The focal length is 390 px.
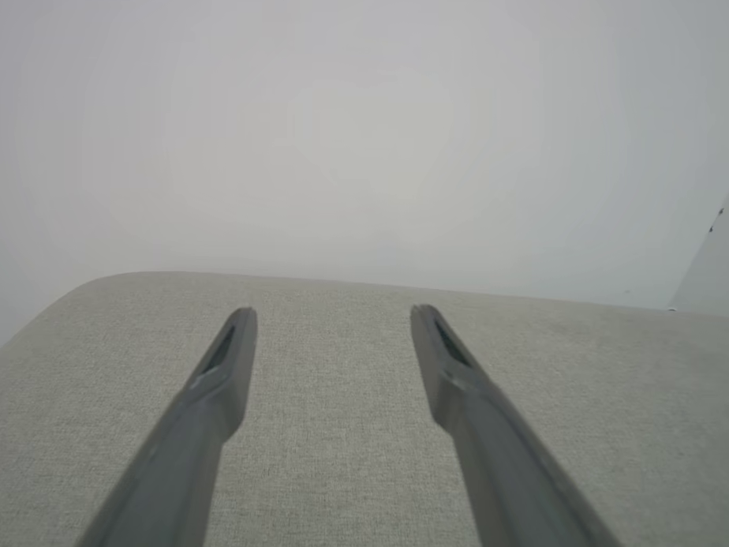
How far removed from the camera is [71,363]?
31.7 cm

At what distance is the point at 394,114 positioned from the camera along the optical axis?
22.15 inches

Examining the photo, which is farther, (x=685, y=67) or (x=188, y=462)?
(x=685, y=67)

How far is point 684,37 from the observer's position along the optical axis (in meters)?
0.567

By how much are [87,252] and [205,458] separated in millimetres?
660

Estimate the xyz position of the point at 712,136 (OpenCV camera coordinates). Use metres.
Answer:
(0.584, -0.229, 0.657)

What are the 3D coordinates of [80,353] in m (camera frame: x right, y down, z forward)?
(-0.256, 0.072, 0.329)

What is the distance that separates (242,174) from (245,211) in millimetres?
60

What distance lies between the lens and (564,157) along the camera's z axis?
63.5 centimetres

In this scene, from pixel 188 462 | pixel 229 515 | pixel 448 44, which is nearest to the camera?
pixel 188 462

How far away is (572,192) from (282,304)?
53.0 cm

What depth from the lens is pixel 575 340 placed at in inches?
16.68

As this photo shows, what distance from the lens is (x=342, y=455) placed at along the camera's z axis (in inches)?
10.32

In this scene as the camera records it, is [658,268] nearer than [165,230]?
No

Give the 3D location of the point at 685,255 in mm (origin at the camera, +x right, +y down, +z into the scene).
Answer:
(615, -35, 767)

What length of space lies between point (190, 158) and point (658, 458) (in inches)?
24.32

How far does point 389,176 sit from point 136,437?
1.586ft

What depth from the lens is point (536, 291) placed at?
75.3 centimetres

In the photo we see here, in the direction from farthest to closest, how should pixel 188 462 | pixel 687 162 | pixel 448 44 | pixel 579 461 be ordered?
pixel 687 162
pixel 448 44
pixel 579 461
pixel 188 462

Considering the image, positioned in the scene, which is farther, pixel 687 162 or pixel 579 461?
pixel 687 162

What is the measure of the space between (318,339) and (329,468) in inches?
5.47

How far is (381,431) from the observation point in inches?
11.09

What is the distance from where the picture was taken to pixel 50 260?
0.572 meters
